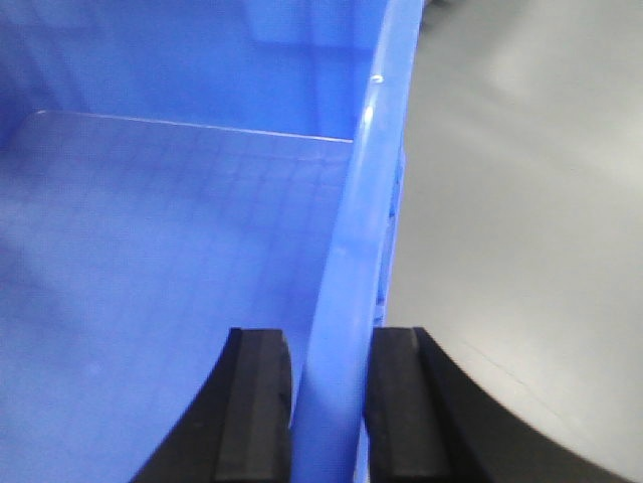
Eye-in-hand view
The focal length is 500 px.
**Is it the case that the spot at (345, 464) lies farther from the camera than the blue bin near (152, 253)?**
no

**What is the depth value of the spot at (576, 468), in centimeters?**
roughly 6.5 centimeters

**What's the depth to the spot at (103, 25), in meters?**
roughly 0.354 meters

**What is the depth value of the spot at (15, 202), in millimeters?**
roughly 360 millimeters

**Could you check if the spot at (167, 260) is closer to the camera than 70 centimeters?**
yes

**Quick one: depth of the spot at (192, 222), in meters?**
roughly 0.328 meters

